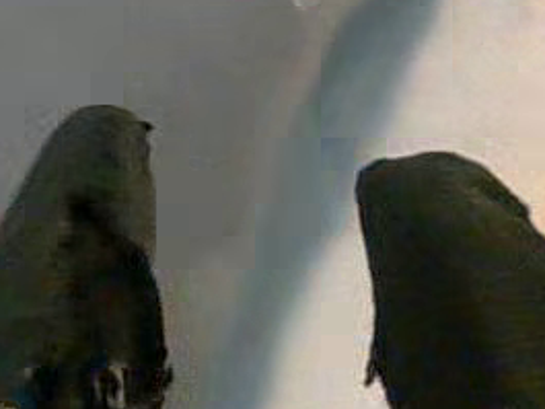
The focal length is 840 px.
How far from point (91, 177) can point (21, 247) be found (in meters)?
0.01

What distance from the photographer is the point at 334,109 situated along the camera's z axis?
0.994 ft

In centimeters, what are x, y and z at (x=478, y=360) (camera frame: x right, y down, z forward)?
(1.5, 1.2, 6.8)

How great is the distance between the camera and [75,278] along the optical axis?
0.07 metres

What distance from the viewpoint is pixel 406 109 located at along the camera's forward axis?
29.8cm

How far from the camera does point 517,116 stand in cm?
28.8

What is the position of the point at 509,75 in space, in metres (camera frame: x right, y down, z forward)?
(0.083, -0.046, 0.301)

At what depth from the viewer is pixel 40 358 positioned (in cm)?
6.3

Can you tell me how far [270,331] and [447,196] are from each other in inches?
6.57

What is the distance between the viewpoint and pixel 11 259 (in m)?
0.07

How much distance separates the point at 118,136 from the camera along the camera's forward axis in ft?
0.28

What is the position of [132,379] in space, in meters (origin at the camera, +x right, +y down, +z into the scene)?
(-0.012, 0.014, 0.070)

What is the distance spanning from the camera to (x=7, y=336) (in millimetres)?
64

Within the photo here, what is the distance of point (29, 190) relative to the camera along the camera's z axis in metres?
0.08
